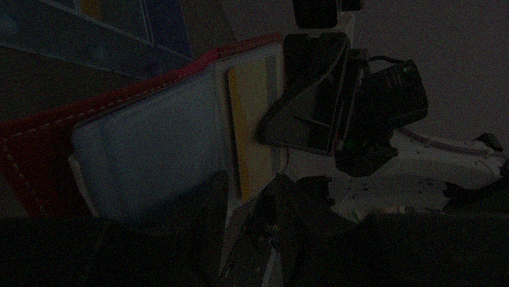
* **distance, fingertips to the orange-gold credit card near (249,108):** 3.9cm
